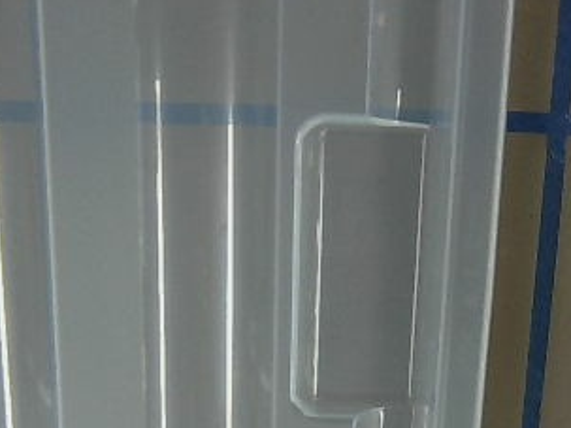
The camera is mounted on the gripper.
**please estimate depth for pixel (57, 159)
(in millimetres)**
424 millimetres

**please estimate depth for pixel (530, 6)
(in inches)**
16.3 inches

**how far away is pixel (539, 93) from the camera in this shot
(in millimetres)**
422 millimetres

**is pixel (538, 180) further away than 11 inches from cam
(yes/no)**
yes

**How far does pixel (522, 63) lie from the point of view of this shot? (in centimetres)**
42.0 centimetres

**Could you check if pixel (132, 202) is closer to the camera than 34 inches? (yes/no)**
yes

